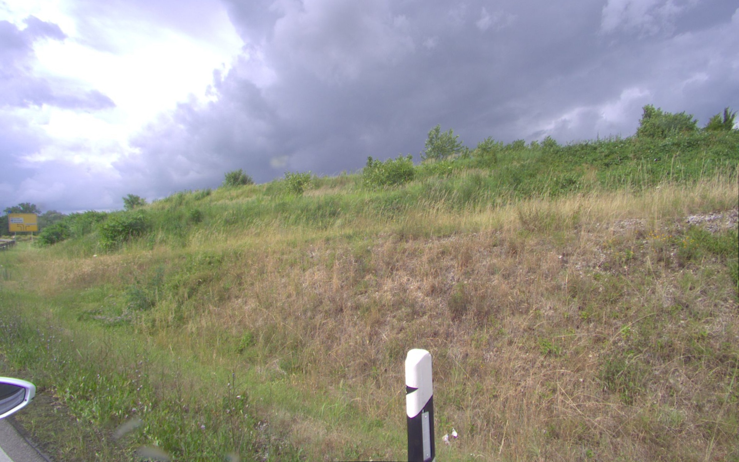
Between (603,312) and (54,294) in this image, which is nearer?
(603,312)

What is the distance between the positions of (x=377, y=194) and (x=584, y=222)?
37.2 ft

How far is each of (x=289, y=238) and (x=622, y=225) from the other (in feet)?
26.9

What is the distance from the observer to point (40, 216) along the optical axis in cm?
7317

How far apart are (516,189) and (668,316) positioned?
1065 cm

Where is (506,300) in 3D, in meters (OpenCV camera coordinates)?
(1.98, 0.87, 5.48)

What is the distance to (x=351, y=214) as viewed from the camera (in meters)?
16.0

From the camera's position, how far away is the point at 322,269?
809cm

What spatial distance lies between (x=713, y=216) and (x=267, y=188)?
1108 inches

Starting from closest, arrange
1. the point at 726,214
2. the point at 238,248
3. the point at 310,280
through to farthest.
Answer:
the point at 726,214 → the point at 310,280 → the point at 238,248

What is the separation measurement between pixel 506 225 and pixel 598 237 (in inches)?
61.9

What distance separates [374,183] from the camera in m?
21.5

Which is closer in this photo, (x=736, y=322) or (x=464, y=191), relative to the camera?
(x=736, y=322)

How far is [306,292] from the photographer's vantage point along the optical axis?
24.3ft

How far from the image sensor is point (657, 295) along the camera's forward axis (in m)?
4.71

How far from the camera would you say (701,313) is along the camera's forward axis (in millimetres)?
4307

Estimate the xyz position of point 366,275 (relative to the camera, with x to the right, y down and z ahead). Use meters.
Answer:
(-0.06, 0.68, 7.24)

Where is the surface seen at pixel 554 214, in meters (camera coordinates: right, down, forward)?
(3.42, -0.41, 7.00)

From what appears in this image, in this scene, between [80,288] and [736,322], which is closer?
[736,322]

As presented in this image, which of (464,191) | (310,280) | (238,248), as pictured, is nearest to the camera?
(310,280)

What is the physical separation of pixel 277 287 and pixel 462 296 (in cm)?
408

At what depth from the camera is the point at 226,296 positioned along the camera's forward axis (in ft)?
27.7

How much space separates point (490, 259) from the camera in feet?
20.7
